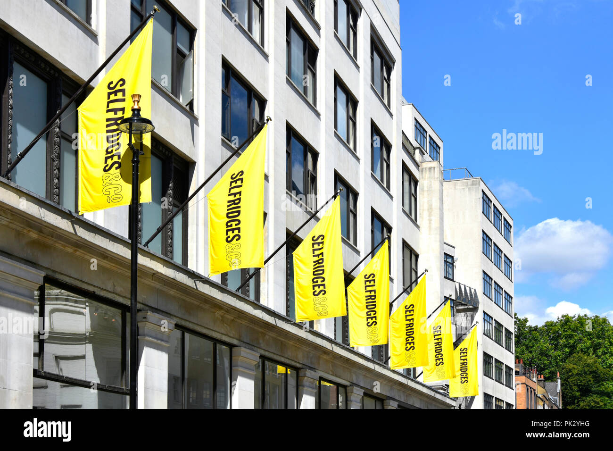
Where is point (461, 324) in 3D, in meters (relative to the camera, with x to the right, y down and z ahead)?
(13.34, 8.55, 77.31)

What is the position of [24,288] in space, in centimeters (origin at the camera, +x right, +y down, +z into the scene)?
(-539, 120, 1719)

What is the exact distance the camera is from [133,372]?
53.0 feet

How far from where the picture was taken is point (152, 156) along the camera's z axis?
23766 mm

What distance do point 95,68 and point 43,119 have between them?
2505 mm

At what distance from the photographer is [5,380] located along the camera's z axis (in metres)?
16.4

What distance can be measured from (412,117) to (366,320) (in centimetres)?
4021

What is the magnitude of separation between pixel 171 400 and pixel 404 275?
26007 mm

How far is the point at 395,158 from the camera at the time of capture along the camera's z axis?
46375 mm

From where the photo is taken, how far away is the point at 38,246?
17797 mm

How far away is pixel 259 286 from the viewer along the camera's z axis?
2953 centimetres

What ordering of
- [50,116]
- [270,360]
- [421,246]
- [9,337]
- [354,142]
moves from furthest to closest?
[421,246], [354,142], [270,360], [50,116], [9,337]

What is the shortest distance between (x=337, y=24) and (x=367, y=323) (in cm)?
1455

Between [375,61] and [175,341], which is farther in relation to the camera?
[375,61]

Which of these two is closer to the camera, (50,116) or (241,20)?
(50,116)

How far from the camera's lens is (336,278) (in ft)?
89.8

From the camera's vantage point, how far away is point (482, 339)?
77688mm

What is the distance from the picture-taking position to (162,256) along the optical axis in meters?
21.7

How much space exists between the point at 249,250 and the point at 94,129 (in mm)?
5479

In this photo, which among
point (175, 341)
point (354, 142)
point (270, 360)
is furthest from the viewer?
point (354, 142)

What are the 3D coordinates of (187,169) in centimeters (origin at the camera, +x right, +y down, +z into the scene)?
(-337, -159, 2553)

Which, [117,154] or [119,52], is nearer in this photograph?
[117,154]

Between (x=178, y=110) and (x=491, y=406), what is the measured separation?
2394 inches
